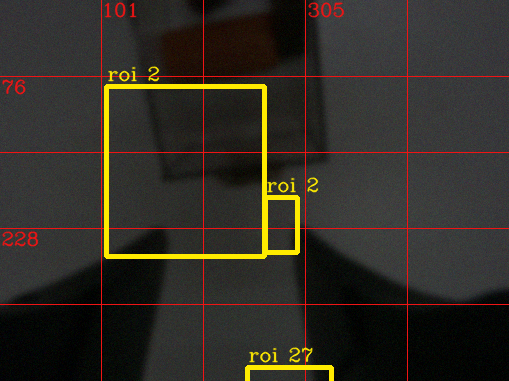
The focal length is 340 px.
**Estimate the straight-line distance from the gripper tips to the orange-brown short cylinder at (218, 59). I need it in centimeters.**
about 9.4cm

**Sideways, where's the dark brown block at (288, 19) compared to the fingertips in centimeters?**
right by 2.9cm

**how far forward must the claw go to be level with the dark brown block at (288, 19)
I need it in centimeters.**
about 8.5cm

